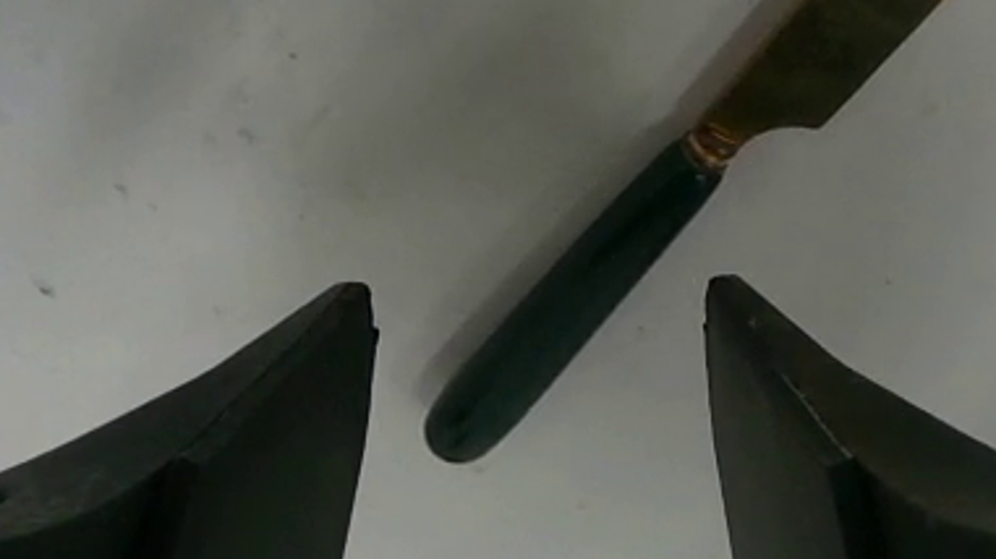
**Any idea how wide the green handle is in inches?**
0.5 inches

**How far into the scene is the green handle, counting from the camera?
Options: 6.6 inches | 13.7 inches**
6.6 inches

